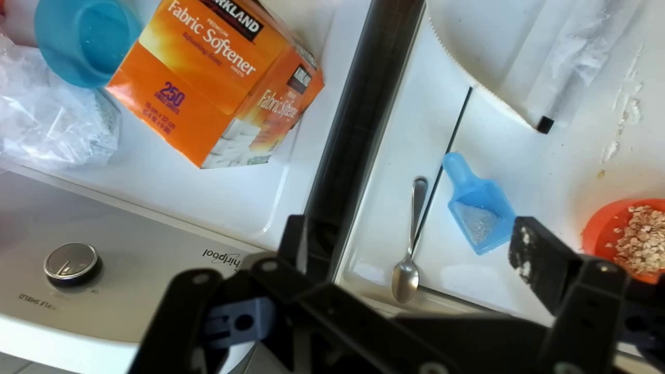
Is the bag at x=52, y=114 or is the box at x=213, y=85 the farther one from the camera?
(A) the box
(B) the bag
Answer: (B) the bag
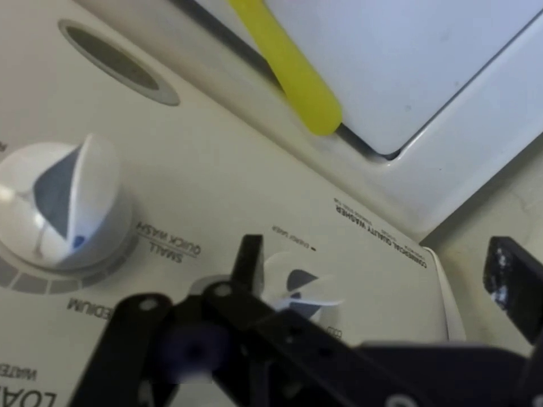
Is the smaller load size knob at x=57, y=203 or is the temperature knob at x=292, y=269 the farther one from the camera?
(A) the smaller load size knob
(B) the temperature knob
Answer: (B) the temperature knob
